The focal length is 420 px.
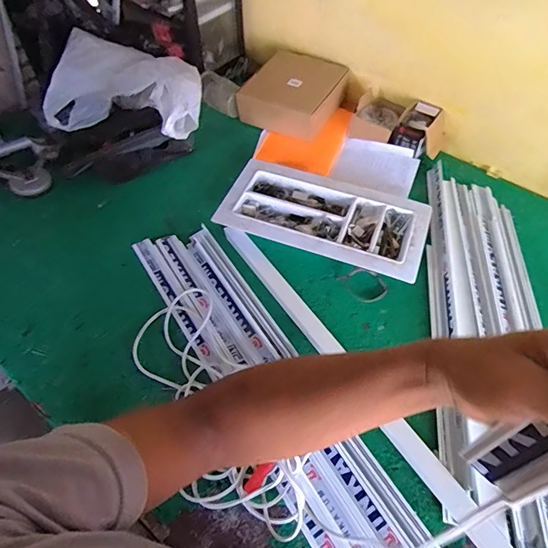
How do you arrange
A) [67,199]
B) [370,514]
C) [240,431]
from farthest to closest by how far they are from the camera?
[67,199] > [370,514] > [240,431]

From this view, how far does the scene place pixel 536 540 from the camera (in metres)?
0.667

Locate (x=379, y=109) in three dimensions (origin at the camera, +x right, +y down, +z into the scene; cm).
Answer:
(31.6, -48.9, 124.7)

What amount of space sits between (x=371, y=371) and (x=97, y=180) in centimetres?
100.8

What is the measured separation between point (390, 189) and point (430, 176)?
12.6 cm

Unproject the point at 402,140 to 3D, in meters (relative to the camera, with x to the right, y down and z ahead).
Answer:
(0.359, -0.373, 1.170)

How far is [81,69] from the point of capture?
101.0 cm

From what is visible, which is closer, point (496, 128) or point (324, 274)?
point (324, 274)

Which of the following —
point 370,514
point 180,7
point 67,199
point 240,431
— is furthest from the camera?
point 180,7

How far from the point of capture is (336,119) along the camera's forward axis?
1.243 metres

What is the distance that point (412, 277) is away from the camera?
3.048 ft

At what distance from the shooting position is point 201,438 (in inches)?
13.28

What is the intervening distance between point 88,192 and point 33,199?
5.51 inches

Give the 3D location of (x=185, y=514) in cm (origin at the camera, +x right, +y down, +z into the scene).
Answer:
(-14.5, 39.5, 68.9)

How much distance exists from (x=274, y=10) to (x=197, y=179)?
0.615 m

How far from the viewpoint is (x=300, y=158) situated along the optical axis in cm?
119.8

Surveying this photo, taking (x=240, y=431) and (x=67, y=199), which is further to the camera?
(x=67, y=199)

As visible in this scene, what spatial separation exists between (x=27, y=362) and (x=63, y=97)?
2.068ft

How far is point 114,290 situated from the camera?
0.948 meters

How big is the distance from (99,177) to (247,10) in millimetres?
747

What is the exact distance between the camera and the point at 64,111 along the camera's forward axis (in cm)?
105.3

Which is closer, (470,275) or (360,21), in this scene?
(470,275)

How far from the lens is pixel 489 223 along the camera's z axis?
41.45 inches
